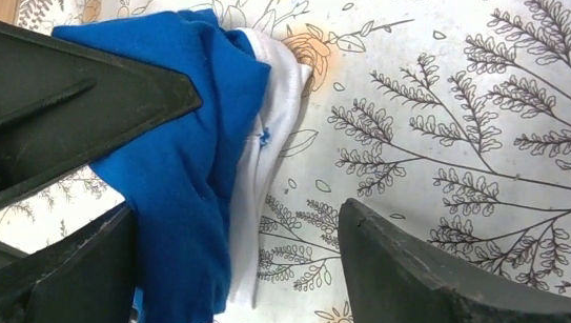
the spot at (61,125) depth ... 0.15 m.
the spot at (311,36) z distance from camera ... 0.18 m.
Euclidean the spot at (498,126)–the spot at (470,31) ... 0.03 m.
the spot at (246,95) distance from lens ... 0.16 m.
